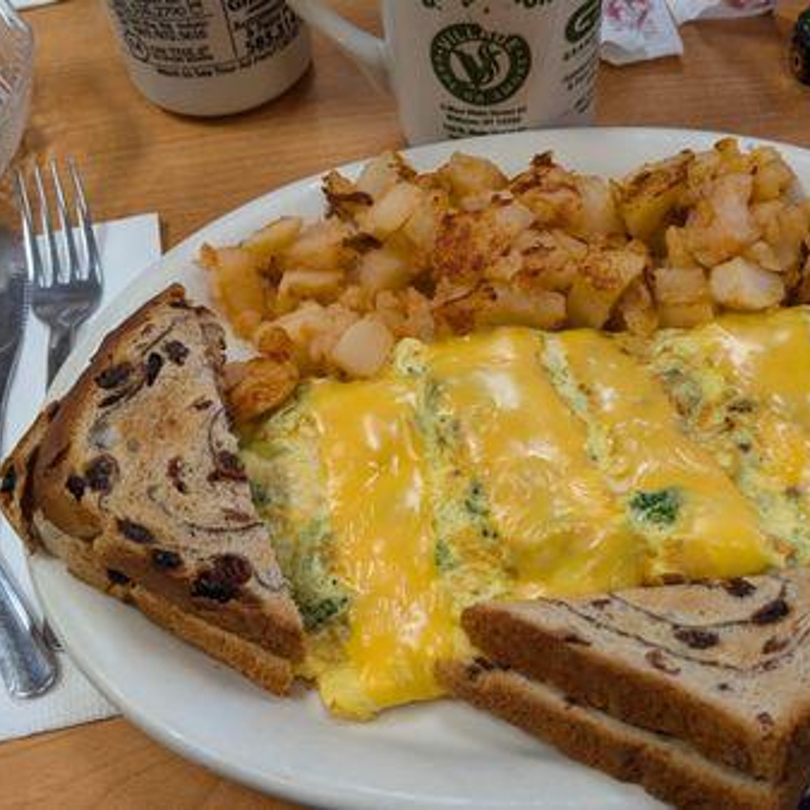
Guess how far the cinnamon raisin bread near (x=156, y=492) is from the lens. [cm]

44.0 cm

